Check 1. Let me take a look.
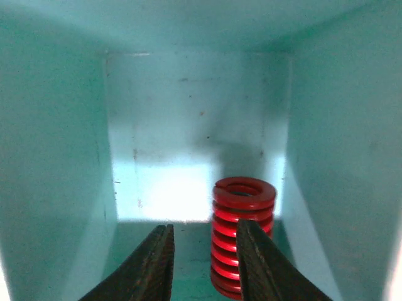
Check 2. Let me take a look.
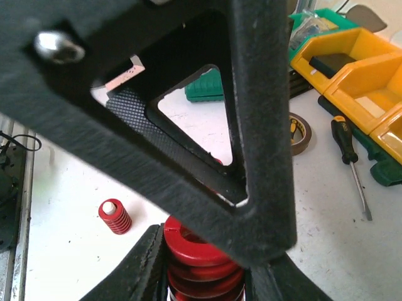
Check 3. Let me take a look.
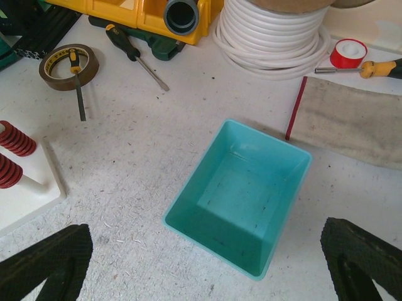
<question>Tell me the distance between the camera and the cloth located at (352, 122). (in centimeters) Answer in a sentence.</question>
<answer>I'd estimate 34.3 centimetres.</answer>
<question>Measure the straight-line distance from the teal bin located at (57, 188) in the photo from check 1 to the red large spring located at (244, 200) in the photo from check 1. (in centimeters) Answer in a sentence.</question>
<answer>They're about 7.3 centimetres apart.</answer>
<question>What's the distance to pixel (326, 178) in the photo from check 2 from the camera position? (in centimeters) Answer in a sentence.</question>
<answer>I'd estimate 39.0 centimetres.</answer>
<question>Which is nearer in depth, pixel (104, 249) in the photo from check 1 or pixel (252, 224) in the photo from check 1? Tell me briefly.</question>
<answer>Pixel (252, 224) in the photo from check 1.</answer>
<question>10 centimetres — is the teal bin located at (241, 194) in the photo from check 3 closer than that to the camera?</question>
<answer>No.</answer>
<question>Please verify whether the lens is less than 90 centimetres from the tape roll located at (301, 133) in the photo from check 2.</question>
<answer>Yes.</answer>
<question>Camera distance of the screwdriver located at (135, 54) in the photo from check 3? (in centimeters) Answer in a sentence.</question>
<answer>It's roughly 43.7 centimetres from the lens.</answer>
